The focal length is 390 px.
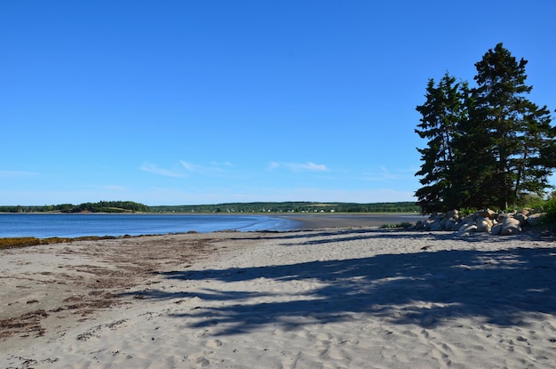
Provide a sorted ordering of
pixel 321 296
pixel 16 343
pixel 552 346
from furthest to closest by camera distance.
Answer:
pixel 321 296 > pixel 16 343 > pixel 552 346

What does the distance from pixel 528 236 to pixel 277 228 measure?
33775mm

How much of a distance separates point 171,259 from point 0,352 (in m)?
11.7

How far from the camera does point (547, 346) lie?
14.7ft

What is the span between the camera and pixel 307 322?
6.03 metres

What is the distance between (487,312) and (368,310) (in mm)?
1728

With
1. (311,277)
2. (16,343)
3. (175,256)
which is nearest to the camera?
(16,343)

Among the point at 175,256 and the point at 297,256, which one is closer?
the point at 297,256

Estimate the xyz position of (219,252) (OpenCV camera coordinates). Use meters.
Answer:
(-2.95, 3.42, 19.91)

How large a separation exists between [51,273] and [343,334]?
1138 cm

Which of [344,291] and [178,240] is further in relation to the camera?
[178,240]

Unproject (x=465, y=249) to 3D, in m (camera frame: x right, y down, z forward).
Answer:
(5.95, 2.05, 12.45)

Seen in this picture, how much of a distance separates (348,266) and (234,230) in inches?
1202

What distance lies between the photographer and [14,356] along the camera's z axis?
5.69 m

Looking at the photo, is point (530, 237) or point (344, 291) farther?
point (530, 237)

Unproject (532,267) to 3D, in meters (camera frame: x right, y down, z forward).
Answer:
(5.58, 1.81, 8.62)

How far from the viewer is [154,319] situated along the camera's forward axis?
7.02 m

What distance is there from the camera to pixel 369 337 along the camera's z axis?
5.19m

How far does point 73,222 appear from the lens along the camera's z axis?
251 feet

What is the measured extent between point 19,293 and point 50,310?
2.37 metres

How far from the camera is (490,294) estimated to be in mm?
6660

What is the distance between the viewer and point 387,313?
20.2 ft

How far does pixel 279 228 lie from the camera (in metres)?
44.5
